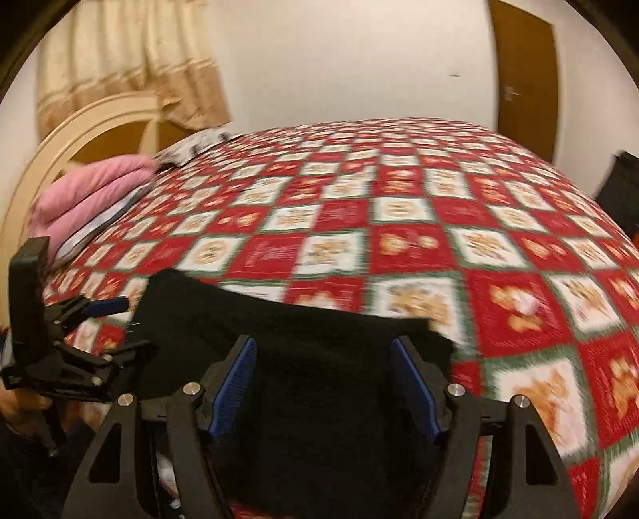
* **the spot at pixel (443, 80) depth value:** 58.6 inches
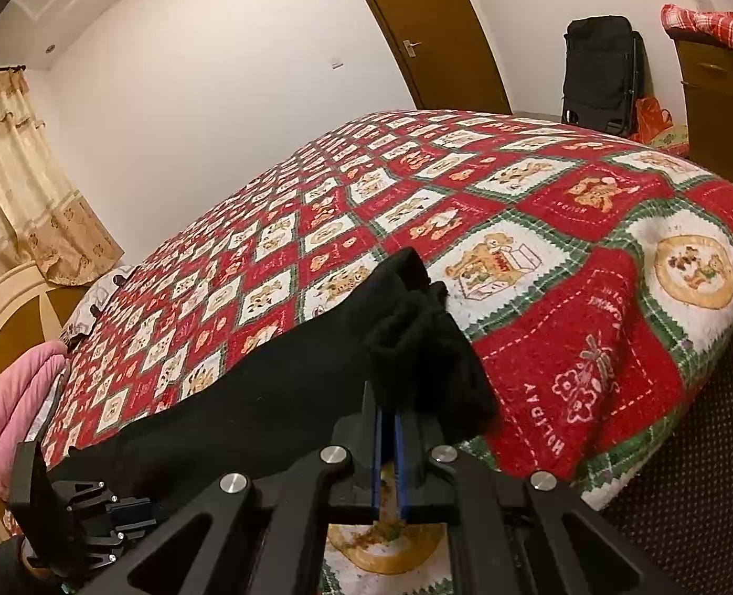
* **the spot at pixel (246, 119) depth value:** 78.7 inches
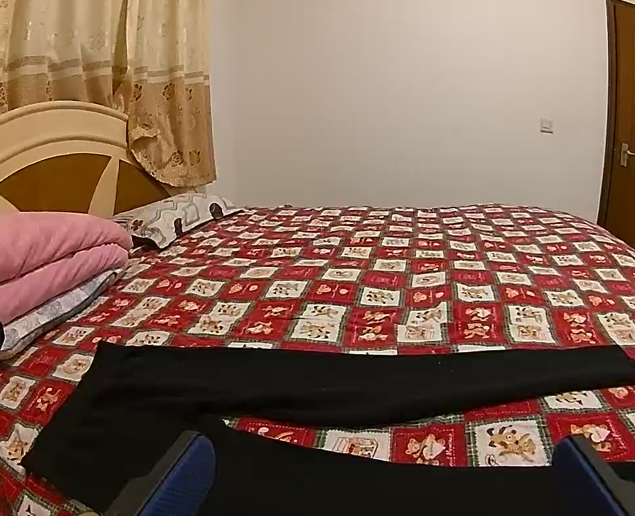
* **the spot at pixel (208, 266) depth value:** 40.5 inches
